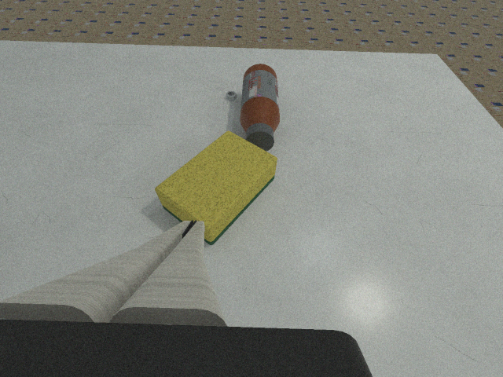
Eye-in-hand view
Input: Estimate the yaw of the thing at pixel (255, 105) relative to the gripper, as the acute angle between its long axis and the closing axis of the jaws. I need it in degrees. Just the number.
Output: 90
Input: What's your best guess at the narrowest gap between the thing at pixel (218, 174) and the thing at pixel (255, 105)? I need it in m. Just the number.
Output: 0.004
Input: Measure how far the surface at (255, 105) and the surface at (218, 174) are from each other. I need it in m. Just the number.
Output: 0.093
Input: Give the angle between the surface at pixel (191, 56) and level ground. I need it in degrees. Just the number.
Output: 0
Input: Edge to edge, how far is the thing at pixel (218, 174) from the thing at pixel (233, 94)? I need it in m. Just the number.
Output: 0.097
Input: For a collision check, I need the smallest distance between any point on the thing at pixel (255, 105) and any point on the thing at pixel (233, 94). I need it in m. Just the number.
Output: 0.012
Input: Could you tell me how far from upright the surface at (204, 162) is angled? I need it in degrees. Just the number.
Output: 90
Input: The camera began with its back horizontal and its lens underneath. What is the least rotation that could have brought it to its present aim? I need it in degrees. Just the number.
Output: 36
